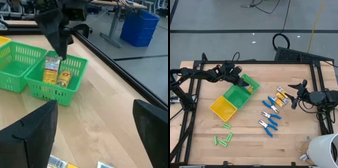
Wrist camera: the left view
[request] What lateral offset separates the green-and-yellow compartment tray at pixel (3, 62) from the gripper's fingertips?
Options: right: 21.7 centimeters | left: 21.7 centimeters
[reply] left: 21.7 centimeters
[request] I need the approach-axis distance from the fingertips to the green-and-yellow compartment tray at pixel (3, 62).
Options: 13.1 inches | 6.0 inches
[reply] 13.1 inches
